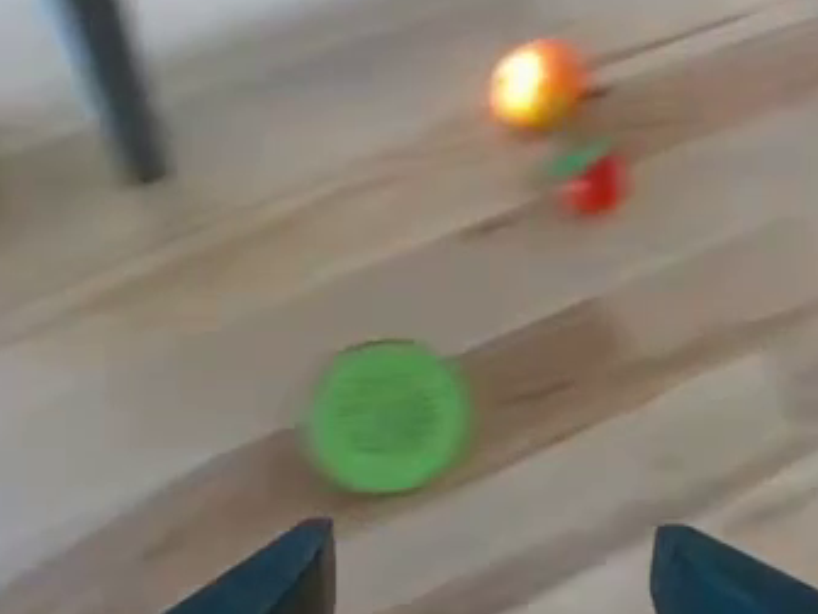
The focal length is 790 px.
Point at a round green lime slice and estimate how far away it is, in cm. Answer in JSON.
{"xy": [388, 430], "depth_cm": 23.8}
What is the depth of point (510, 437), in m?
0.276
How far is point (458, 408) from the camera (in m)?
0.243
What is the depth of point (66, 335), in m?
0.265
